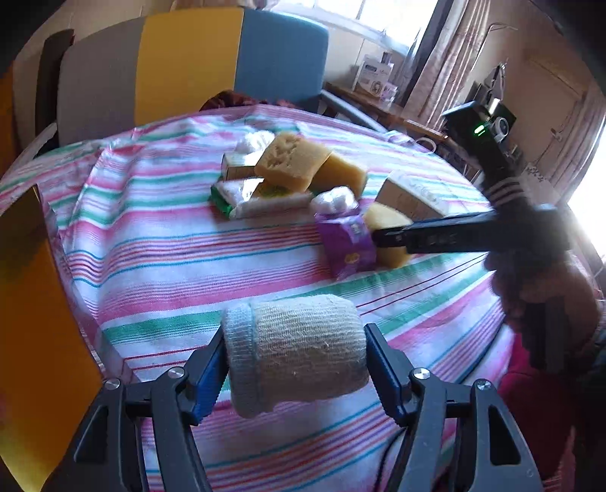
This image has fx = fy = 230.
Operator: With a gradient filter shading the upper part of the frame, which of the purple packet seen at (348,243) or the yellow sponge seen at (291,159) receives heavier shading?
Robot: the yellow sponge
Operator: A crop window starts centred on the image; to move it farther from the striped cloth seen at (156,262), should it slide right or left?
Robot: right
